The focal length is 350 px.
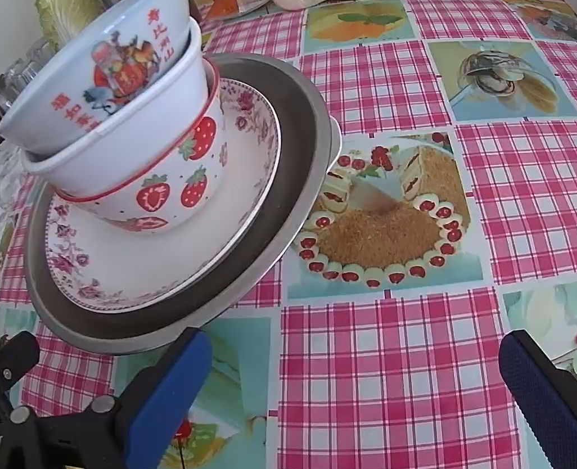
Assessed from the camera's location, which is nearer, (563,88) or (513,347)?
(513,347)

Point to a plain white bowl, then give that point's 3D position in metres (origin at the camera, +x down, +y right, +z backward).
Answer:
(121, 131), at (-0.041, -0.070, -0.125)

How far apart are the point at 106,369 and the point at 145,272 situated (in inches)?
3.48

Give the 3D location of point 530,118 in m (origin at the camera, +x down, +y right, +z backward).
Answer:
(-0.091, 0.183, -0.208)

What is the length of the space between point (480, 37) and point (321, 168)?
25.6cm

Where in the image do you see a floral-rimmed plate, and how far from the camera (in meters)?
[131,260], 0.204 meters

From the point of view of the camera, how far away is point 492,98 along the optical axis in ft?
0.746

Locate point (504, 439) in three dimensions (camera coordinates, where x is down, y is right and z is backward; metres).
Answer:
(0.105, 0.102, -0.125)

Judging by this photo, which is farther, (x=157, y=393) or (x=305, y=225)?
(x=305, y=225)

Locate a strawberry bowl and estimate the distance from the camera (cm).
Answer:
[177,181], 16.3 cm

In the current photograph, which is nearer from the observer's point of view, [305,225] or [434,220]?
[434,220]

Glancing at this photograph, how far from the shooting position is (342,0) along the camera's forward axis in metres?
0.361

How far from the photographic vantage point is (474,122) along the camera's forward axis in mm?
221

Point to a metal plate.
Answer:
(290, 171)

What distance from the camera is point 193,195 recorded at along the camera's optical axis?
0.183 m

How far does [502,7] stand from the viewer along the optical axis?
0.934 ft

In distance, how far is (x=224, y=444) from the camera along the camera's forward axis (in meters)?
0.167

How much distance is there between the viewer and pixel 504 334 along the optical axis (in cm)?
15.1

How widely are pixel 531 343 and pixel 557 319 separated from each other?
0.329ft

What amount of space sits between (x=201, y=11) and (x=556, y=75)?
524 millimetres

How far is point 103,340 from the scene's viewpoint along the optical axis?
5.91 inches
